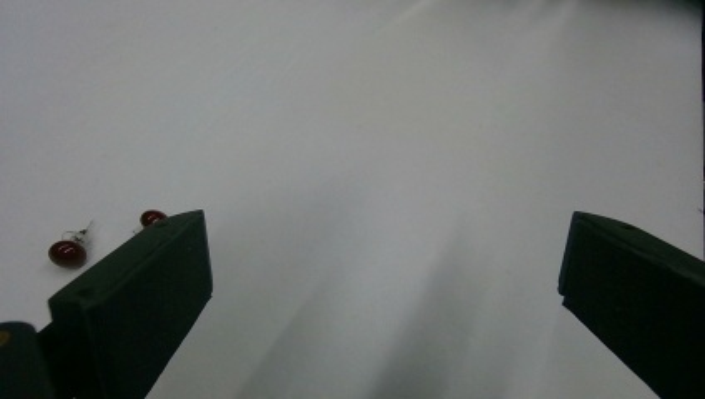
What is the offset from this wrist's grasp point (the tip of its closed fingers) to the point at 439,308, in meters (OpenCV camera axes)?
(0.024, 0.035, 0.027)

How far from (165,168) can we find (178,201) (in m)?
0.021

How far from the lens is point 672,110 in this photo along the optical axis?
237mm

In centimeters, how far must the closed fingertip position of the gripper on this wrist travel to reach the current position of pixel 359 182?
6.3

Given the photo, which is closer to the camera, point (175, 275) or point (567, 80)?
point (175, 275)

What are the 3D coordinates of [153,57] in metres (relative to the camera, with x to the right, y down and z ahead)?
(-0.120, -0.086, 0.215)

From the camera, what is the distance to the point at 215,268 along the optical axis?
141mm

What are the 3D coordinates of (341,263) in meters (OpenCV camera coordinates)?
(-0.005, 0.026, 0.148)

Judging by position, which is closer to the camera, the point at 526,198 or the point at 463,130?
the point at 526,198

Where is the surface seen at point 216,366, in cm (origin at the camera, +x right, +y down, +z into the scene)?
(-4.6, 5.6, 12.1)

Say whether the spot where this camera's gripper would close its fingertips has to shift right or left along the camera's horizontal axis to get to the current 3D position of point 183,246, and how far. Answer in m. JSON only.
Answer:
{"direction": "left", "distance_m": 0.046}

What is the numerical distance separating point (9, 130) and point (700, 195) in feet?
1.158

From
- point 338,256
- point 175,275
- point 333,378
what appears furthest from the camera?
point 338,256

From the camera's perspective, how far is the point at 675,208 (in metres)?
0.184

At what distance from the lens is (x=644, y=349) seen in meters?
0.069

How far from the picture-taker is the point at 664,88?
0.826 ft

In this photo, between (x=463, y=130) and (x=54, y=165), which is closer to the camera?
(x=54, y=165)

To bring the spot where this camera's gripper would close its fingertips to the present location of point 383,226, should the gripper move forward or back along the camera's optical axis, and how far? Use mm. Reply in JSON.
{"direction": "forward", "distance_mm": 47}

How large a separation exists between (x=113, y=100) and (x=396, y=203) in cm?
15.9

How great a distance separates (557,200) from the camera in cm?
18.0

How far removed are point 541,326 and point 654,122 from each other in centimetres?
17.6

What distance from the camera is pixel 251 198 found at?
162 millimetres

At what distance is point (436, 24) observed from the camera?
0.275m

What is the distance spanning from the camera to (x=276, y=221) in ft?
0.514

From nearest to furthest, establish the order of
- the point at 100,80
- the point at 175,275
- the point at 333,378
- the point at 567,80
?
the point at 175,275, the point at 333,378, the point at 100,80, the point at 567,80

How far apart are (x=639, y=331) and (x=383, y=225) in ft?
0.333

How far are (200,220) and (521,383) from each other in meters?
0.121
